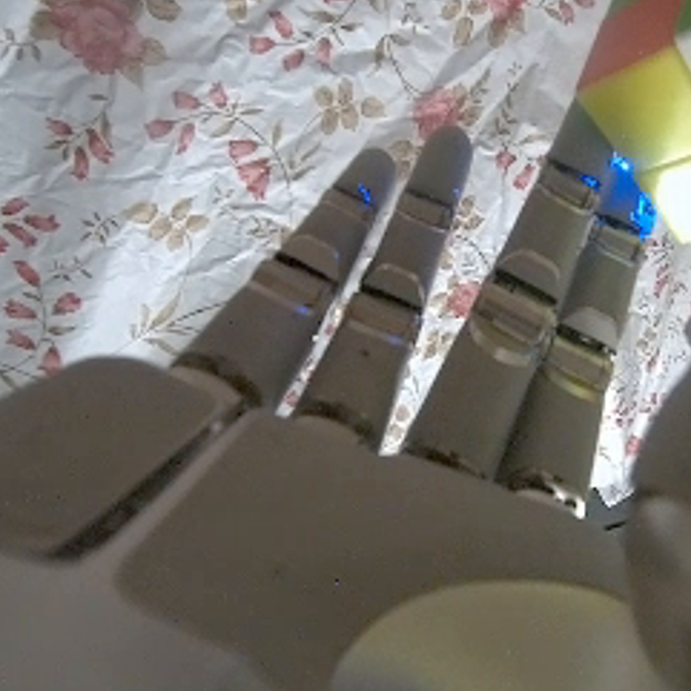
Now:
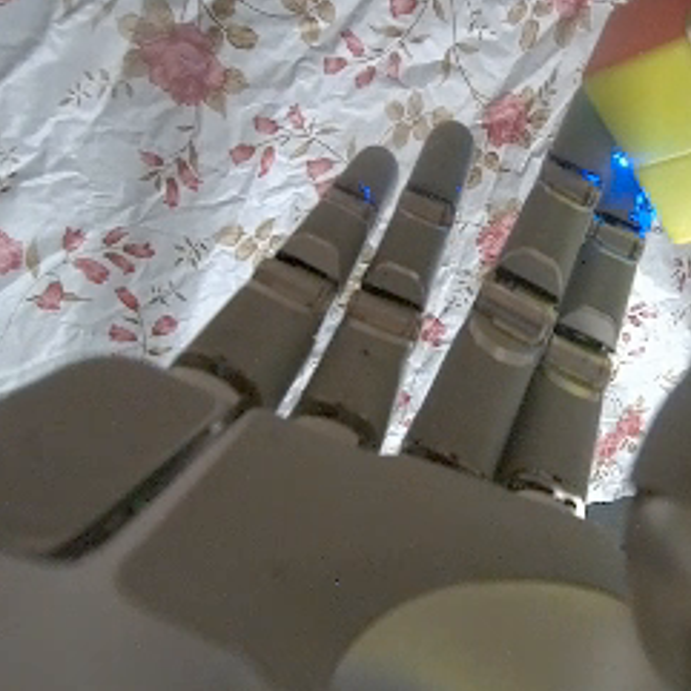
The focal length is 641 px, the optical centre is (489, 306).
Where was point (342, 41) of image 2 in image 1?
[270, 21]
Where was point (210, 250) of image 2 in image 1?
[121, 227]
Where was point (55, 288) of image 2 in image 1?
out of view
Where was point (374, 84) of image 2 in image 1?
[303, 68]
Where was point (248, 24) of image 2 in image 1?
out of view
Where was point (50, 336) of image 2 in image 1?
out of view
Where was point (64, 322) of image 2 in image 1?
out of view
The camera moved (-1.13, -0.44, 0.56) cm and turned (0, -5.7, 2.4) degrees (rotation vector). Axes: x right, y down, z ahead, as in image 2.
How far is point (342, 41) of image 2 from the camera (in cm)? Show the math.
In image 1: (270, 21)
Lens distortion: small, but non-square pixels can throw off triangulation
Depth ≈ 52.0 cm
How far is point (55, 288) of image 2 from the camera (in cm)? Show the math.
In image 1: out of view, so can't triangulate
Depth ≈ 52.5 cm
